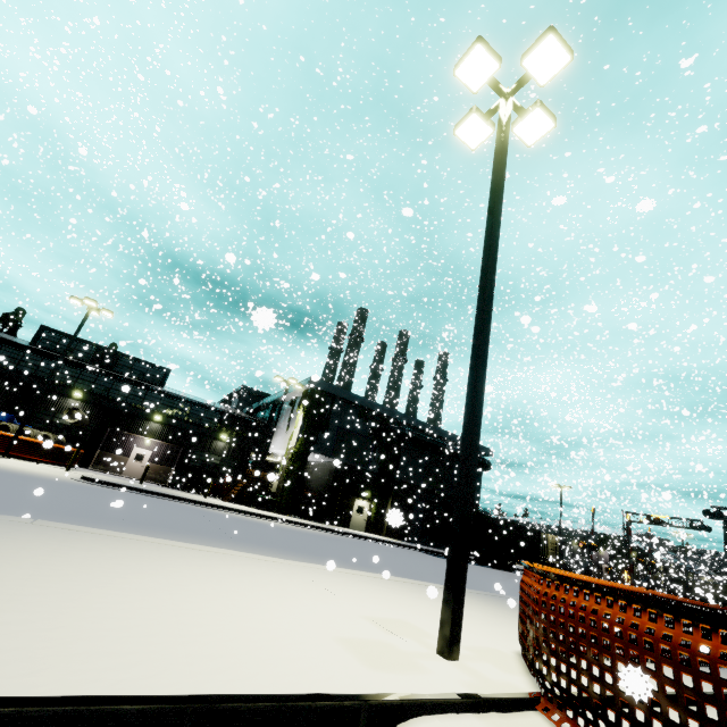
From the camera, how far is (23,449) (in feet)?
69.2

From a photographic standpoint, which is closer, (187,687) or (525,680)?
(187,687)

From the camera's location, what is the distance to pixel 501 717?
321 cm

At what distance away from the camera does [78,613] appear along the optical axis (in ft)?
9.46

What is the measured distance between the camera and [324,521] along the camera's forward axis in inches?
1120

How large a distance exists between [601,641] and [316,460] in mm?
32319

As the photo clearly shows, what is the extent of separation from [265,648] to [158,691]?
114 cm

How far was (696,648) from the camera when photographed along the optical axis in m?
2.39

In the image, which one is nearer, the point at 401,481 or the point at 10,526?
the point at 10,526

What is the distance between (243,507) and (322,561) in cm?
1638

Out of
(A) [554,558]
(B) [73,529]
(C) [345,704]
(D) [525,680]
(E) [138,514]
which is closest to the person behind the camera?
(C) [345,704]

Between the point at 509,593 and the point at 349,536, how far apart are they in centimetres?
1136

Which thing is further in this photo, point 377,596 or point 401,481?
point 401,481

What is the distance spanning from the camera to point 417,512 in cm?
3397

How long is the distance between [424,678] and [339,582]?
382 centimetres

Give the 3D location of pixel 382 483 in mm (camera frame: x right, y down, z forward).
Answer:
(1663, 10632, 32250)

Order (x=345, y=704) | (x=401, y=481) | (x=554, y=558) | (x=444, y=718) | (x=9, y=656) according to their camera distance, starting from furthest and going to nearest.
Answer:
(x=554, y=558)
(x=401, y=481)
(x=444, y=718)
(x=345, y=704)
(x=9, y=656)

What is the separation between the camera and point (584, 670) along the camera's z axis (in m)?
3.11

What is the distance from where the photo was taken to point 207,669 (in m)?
2.52

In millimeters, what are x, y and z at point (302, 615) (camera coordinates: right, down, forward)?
(-707, 2928, 4230)

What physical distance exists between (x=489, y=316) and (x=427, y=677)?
14.4 feet

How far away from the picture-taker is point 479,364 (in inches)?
203

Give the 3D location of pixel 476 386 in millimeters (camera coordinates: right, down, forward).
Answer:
(1561, 322, 5020)
